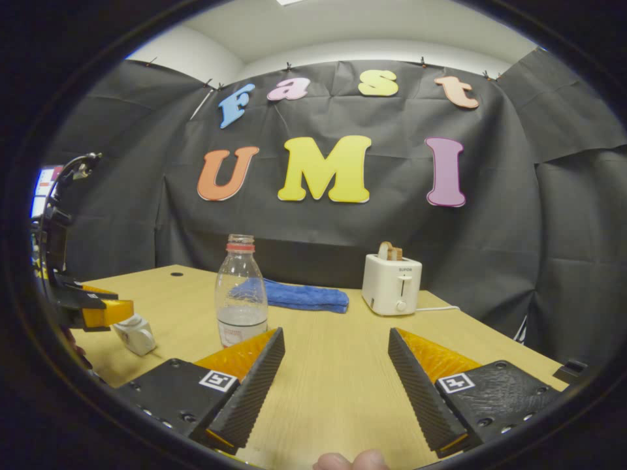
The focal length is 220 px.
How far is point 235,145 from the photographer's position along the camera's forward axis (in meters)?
0.934

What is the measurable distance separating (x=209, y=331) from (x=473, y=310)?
882 millimetres

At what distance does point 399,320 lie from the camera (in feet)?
1.510

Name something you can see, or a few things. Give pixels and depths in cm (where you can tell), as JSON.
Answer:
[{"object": "teapot", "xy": [136, 336]}, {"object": "bottle", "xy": [241, 293], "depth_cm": 21.3}]

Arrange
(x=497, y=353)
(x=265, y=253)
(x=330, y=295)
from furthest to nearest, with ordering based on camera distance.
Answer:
(x=265, y=253) > (x=330, y=295) > (x=497, y=353)

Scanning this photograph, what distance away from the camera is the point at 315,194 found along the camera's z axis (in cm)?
80.7

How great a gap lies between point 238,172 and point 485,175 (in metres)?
1.041

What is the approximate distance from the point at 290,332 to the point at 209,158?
1.019 metres

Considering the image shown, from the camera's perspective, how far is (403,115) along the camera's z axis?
728 millimetres

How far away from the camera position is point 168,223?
970 millimetres

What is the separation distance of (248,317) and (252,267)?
0.064 meters

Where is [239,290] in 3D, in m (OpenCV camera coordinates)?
(-0.080, 0.065, 0.213)

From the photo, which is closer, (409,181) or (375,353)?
(375,353)

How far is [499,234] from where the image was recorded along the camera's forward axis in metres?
0.594

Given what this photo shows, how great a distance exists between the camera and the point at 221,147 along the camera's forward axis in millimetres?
957

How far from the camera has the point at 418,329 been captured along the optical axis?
399 mm

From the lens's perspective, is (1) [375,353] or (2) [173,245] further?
(2) [173,245]

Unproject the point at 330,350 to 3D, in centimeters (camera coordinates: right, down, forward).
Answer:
(2.5, 22.7, 32.5)
